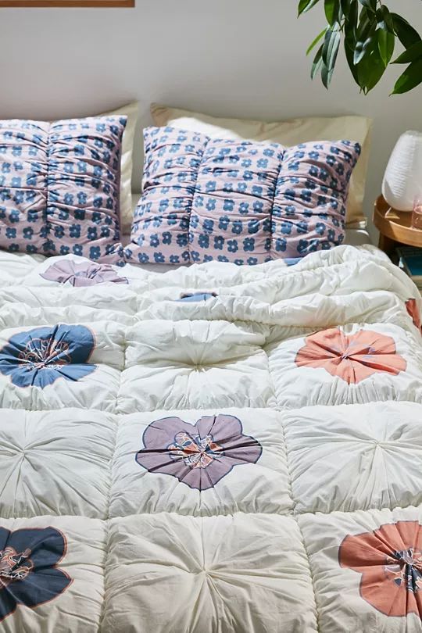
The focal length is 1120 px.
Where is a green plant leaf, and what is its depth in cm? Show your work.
Location: (370, 67)
Edge pixels: (366, 94), (376, 37)
Size in the image = sqrt((376 - 366)^2 + (94 - 37)^2) = 58 px
True size: about 14.2 cm
Depth = focal length * true size / size in the image = 1120 * 14.2 / 58 = 274.2 cm
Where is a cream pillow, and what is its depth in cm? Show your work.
Location: (285, 137)
Edge pixels: (152, 105), (366, 162)
Size in the image = sqrt((366 - 152)^2 + (162 - 105)^2) = 221 px
True size: about 71.3 cm
Depth = focal length * true size / size in the image = 1120 * 71.3 / 221 = 361.3 cm
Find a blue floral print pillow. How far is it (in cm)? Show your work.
Location: (237, 198)
Edge pixels: (139, 205), (348, 188)
Size in the image = sqrt((348 - 139)^2 + (205 - 188)^2) = 210 px
True size: about 62.7 cm
Depth = focal length * true size / size in the image = 1120 * 62.7 / 210 = 334.4 cm
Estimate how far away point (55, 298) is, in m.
3.02
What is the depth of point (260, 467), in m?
2.46
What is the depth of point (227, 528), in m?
2.32
